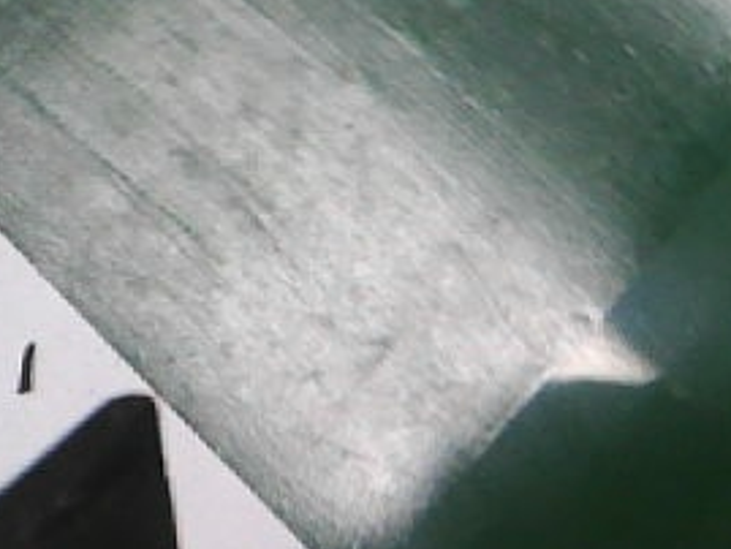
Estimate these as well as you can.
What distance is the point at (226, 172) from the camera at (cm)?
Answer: 28 centimetres, roughly.
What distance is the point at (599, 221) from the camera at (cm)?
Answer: 27 centimetres, roughly.
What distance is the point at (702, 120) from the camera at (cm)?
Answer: 26 centimetres, roughly.
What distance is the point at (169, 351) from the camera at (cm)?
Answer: 28 centimetres, roughly.
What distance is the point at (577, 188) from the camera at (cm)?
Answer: 27 centimetres, roughly.
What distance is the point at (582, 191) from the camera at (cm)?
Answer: 27 centimetres, roughly.
